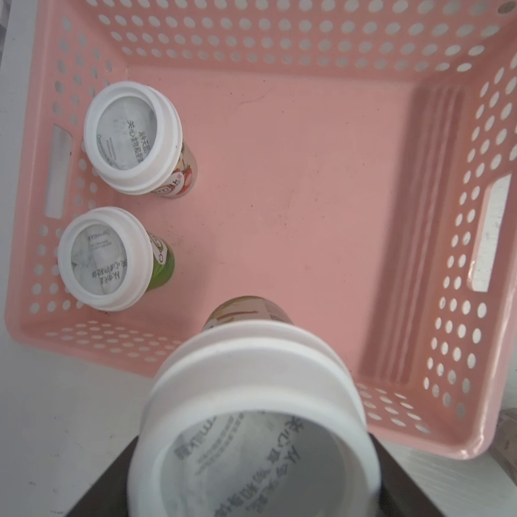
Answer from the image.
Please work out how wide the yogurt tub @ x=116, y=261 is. 7.4 cm.
